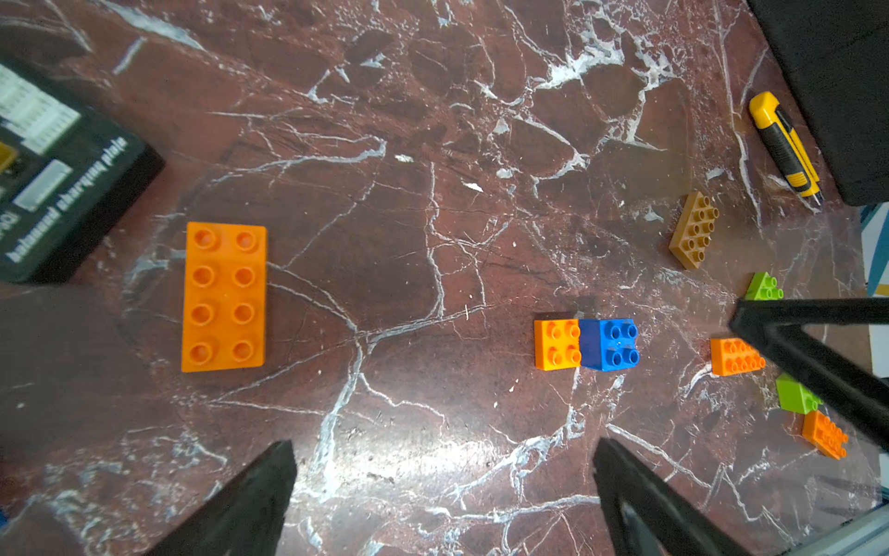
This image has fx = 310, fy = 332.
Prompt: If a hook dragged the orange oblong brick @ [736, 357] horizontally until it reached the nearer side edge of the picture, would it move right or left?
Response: Right

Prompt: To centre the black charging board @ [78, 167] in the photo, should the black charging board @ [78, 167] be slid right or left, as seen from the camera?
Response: Right

